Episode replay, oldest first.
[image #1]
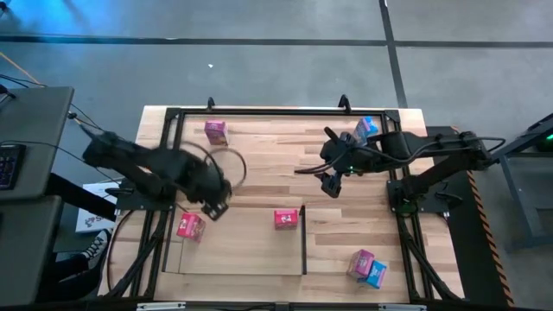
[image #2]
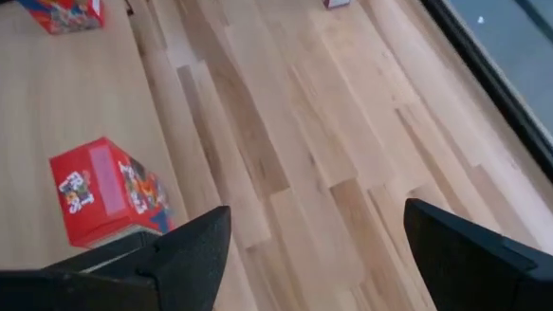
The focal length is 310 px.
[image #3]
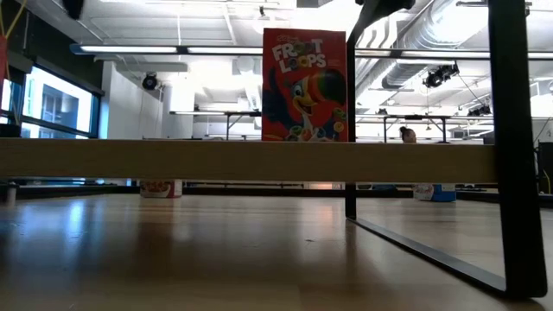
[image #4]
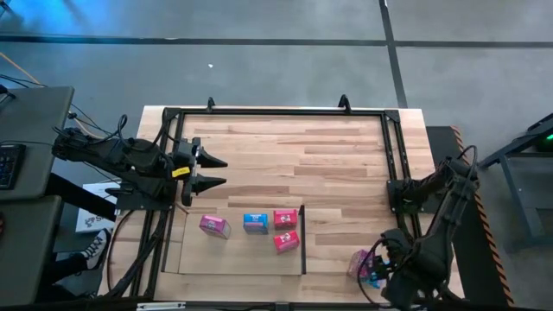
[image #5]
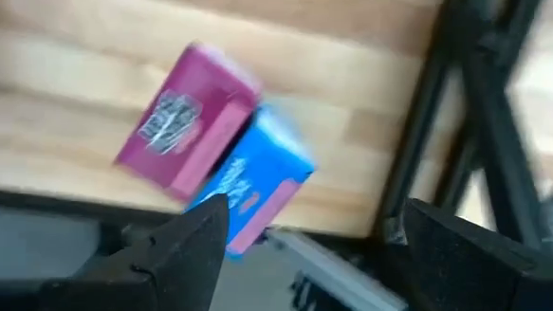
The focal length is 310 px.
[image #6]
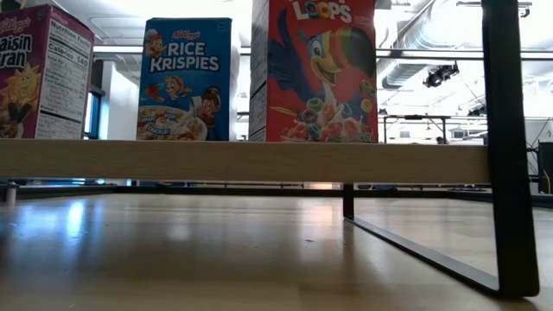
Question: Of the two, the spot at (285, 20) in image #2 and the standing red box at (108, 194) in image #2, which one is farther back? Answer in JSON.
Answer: {"answer": "spot at (285, 20) in image #2"}

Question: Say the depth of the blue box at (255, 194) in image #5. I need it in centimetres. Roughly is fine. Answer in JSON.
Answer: {"answer_cm": 16}

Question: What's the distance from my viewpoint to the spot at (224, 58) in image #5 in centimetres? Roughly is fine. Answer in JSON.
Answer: {"answer_cm": 26}

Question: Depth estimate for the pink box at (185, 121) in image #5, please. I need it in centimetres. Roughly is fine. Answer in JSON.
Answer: {"answer_cm": 15}

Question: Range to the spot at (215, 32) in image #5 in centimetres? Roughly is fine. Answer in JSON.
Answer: {"answer_cm": 25}

